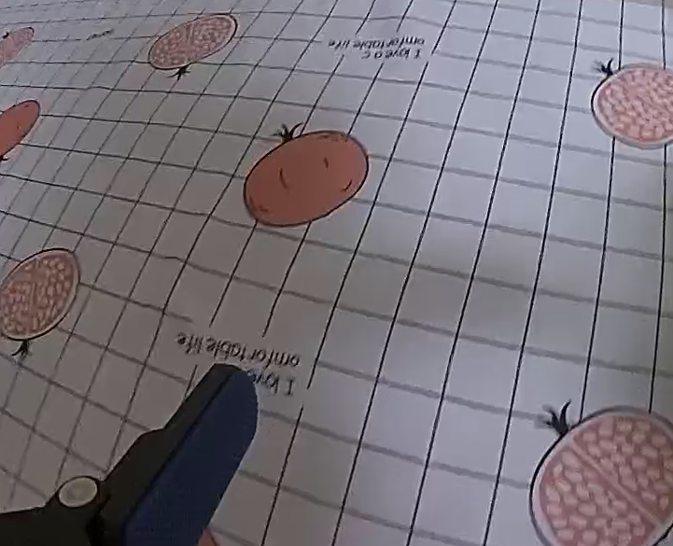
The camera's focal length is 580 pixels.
The camera is separated from the spot at (201, 515) by 9.2 centimeters.
The spot at (613, 158) is at a depth of 27.0 centimeters.
The spot at (31, 368) lies at a distance from the table at (399, 239) of about 22.4 centimeters.
Comparing the spot at (300, 209) with the spot at (385, 413), the object at greater depth is the spot at (300, 209).
The table at (399, 239) has a depth from the camera of 27.7 centimeters.
